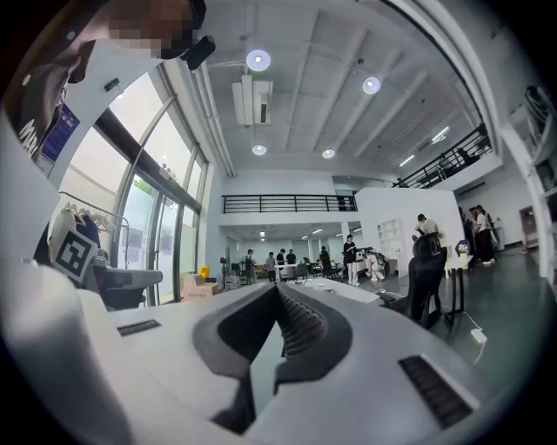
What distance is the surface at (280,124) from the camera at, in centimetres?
Approx. 463 cm

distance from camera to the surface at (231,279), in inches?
Approx. 164 in

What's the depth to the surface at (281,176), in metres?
Approx. 5.90 m

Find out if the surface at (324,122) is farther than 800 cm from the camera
Nope

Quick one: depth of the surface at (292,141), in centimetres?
Approx. 553 cm

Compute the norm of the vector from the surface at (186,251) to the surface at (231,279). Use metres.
Approx. 1.83 m

